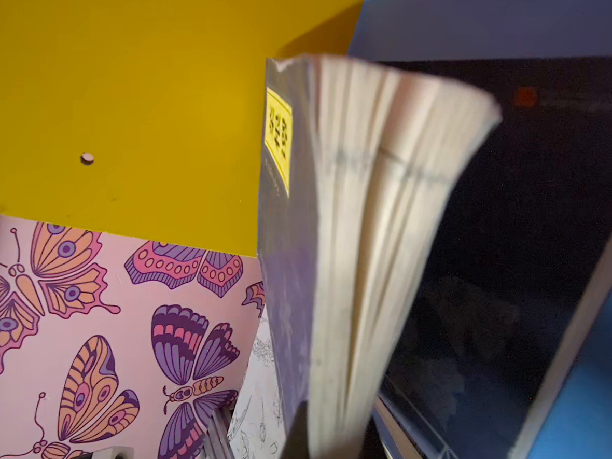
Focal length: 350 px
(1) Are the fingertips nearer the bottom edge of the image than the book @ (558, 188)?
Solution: Yes.
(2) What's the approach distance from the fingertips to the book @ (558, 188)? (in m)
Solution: Around 0.032 m to go.
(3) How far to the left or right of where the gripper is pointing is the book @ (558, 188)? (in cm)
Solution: Maybe 6.8 cm right.
